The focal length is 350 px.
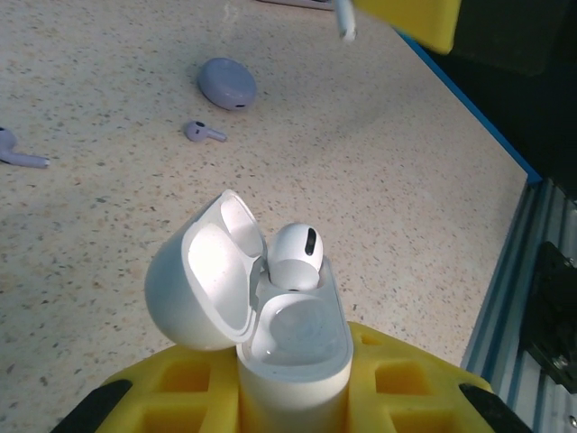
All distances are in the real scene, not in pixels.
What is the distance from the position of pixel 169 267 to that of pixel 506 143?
713 mm

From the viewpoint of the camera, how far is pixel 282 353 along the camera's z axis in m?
0.063

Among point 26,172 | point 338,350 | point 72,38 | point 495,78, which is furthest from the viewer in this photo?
point 495,78

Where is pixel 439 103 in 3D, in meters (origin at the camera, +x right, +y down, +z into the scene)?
(0.232, -0.173, 0.537)

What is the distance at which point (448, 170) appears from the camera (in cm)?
44.0

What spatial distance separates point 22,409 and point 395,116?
1.429 feet

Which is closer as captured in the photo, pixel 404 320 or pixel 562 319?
pixel 404 320

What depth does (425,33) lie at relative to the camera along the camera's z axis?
0.363 feet

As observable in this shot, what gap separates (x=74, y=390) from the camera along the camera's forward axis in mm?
157

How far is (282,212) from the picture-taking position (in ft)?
0.887

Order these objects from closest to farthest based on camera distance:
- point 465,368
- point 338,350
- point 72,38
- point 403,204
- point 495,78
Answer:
point 338,350
point 72,38
point 465,368
point 403,204
point 495,78

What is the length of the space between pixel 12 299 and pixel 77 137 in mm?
104

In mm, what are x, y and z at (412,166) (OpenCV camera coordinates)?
(142, -57, 401)

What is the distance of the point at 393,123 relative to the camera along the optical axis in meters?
0.431

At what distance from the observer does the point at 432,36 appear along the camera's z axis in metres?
0.110

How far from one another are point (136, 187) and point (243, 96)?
0.397 feet

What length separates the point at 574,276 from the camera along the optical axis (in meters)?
0.386

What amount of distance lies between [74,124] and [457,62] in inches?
25.08

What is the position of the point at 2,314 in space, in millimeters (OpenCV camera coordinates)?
(-130, 45, 158)

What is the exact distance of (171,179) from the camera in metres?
0.236

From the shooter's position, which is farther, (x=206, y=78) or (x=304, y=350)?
(x=206, y=78)

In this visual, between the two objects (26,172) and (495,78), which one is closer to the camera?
(26,172)

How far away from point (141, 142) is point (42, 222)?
8.3cm
